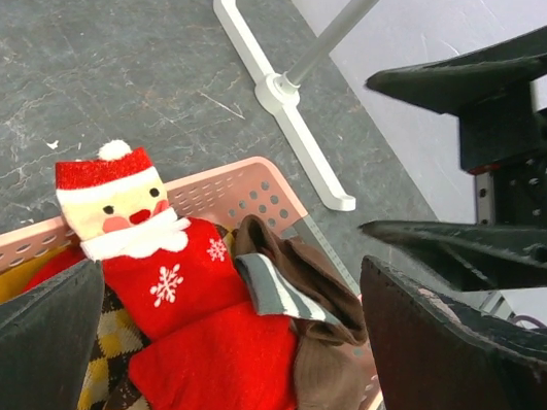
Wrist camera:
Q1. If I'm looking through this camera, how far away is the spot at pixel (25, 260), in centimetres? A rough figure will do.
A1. 24 cm.

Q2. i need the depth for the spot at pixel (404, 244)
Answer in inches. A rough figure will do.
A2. 10 in.

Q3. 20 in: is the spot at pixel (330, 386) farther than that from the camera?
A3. No.

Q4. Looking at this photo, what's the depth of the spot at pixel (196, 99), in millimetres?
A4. 513 mm.

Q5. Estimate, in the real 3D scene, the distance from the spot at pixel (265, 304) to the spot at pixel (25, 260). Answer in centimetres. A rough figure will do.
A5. 14 cm.

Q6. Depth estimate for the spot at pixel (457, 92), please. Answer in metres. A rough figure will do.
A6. 0.27 m.

